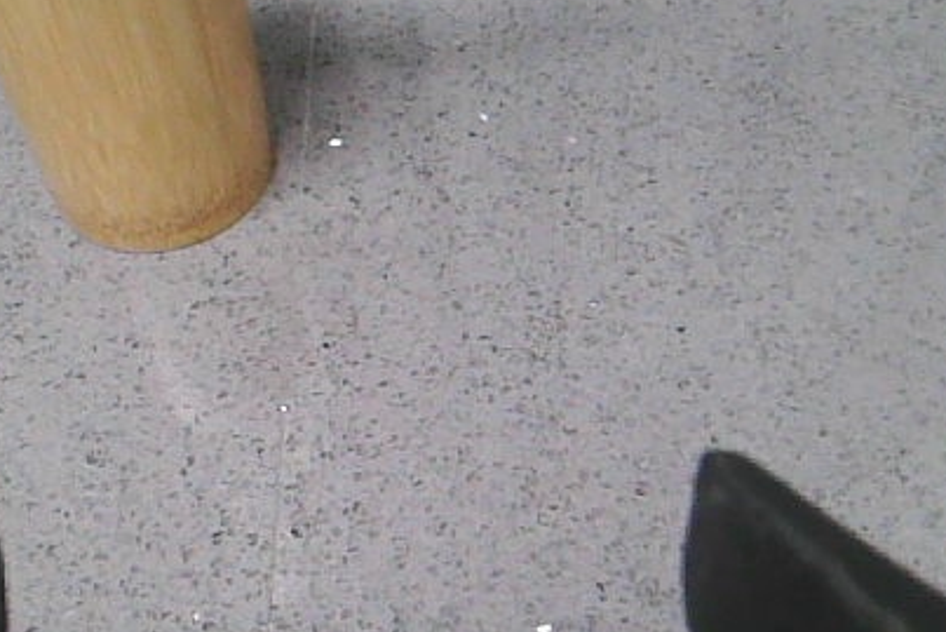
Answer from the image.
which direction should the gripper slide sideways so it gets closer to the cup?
left
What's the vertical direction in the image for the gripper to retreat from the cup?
down
